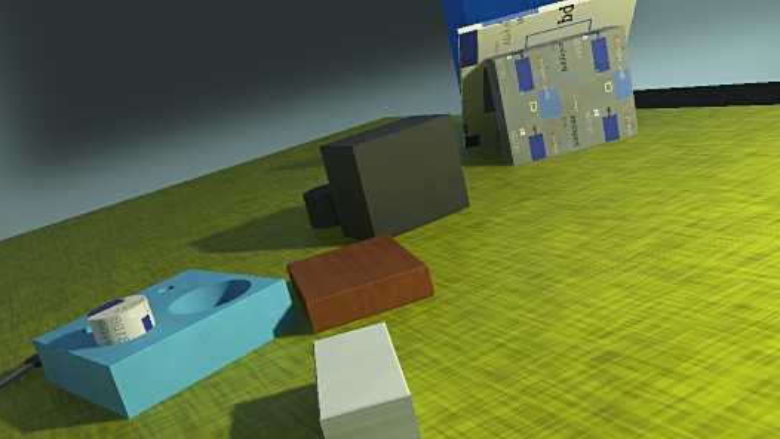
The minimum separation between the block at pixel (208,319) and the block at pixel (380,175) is 12.7 centimeters.
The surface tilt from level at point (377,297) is 90°.
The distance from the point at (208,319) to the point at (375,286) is 9.3 centimeters.
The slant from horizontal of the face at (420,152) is 90°.
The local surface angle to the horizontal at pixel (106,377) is 89°.
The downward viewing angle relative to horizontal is 14°.
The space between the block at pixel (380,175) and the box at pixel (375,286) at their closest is 4.8 centimeters.
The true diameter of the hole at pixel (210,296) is 5.0 centimeters.
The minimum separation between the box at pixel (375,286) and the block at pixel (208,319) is 0.6 centimeters.
